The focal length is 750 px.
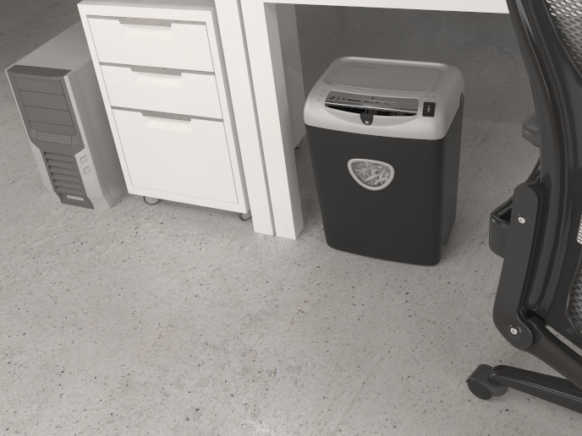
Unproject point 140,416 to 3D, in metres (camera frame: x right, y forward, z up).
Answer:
(-0.32, 1.62, -0.41)

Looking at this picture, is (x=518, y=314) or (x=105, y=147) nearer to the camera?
(x=518, y=314)

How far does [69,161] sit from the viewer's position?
2141 millimetres

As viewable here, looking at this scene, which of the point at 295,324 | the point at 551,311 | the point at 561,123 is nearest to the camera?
the point at 561,123

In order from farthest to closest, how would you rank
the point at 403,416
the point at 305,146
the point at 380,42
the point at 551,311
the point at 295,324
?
the point at 380,42 → the point at 305,146 → the point at 295,324 → the point at 403,416 → the point at 551,311

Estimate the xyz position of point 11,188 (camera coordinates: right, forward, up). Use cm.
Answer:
(-90, 240, 10)

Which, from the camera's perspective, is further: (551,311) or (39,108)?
(39,108)

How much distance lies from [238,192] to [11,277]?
656mm

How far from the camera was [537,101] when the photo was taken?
3.18 ft

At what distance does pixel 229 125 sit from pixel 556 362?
3.46ft

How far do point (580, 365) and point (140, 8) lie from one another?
126 cm

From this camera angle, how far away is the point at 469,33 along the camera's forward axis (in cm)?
295

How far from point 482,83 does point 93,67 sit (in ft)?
4.42

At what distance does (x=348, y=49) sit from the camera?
2.96 meters

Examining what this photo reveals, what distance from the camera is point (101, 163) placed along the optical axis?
2.16 metres

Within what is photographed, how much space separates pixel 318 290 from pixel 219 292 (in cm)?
25

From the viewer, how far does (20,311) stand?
6.30ft

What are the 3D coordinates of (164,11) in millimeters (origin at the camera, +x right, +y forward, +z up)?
(-302, 1744, 492)

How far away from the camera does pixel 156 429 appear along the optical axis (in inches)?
62.4

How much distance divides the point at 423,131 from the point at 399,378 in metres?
0.53

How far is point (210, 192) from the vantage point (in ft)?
6.73

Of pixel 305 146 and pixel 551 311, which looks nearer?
pixel 551 311

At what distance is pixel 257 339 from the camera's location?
5.76ft
